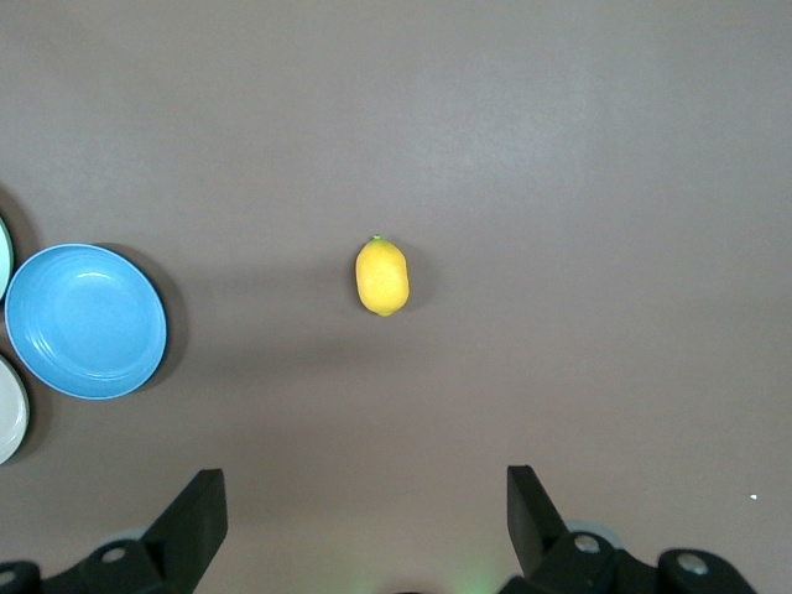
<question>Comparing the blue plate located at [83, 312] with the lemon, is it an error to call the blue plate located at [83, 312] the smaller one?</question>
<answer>yes</answer>
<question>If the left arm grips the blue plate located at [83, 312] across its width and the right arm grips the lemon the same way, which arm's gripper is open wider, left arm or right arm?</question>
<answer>left arm</answer>
